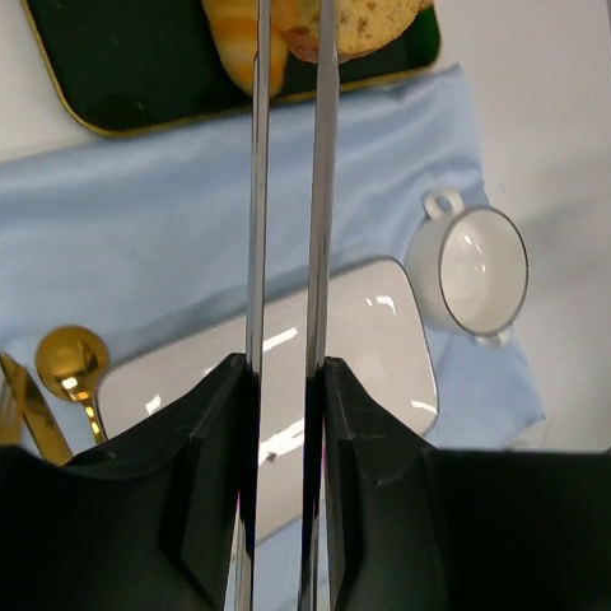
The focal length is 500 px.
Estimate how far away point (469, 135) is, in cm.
44.4
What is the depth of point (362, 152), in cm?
39.4
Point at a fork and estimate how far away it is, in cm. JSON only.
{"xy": [3, 419], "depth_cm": 28.4}
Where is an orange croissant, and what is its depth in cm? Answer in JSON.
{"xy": [232, 18], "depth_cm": 32.3}
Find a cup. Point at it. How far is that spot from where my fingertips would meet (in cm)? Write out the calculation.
Where the fingertips would meet: at (281, 366), depth ≈ 14.9 cm
Cup: at (467, 257), depth ≈ 44.8 cm
Forward = object depth - fingertip depth = 44.8 - 14.9 = 29.9 cm
Right of the fingertips ≈ 15.5 cm
Down from the fingertips ≈ -6.4 cm
Straight-line distance = √(forward² + right² + down²) = √(29.9² + 15.5² + (-6.4)²) = 34.3 cm
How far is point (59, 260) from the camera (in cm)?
29.9
